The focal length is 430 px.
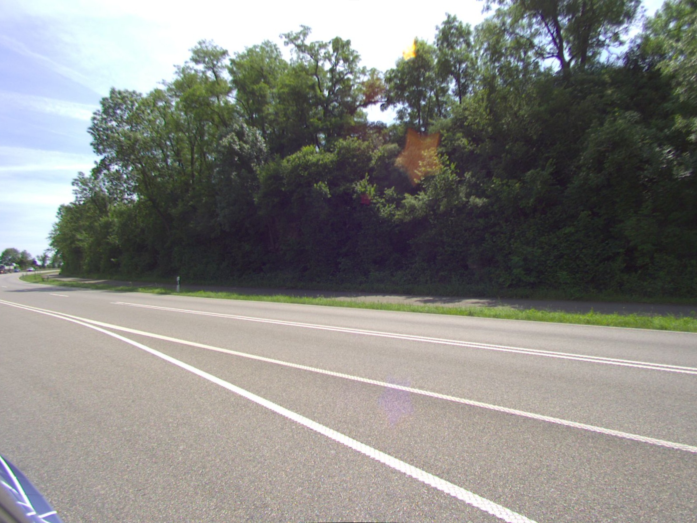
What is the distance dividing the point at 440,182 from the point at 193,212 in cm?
2546

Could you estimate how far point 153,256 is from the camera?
168ft

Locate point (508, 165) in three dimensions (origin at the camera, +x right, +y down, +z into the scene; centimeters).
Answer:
(770, -448, 2077)

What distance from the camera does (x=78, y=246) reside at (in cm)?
7563

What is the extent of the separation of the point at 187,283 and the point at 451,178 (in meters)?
27.9

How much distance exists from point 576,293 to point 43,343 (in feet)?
57.3

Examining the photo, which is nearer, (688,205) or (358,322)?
(358,322)

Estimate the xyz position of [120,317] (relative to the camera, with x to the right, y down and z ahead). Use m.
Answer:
(-7.30, 1.73, 14.08)

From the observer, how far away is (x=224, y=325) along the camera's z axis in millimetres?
11411

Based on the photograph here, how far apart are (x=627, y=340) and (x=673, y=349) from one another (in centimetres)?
73

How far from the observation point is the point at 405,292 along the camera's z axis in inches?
881

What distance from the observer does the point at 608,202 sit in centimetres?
1733

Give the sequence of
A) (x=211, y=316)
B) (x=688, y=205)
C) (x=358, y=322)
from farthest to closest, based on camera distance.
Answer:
(x=688, y=205) > (x=211, y=316) > (x=358, y=322)

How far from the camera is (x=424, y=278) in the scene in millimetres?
22416

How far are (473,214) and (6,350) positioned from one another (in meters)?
18.4

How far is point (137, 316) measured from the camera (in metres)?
14.3

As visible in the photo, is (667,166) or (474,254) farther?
(474,254)

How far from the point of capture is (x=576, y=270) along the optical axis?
58.2ft

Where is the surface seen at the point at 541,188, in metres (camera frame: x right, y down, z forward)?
(8.39, -3.06, 18.74)

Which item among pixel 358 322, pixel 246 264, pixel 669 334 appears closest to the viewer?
pixel 669 334

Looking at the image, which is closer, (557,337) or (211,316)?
(557,337)

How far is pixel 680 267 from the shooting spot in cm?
1562

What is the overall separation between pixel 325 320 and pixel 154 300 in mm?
13860
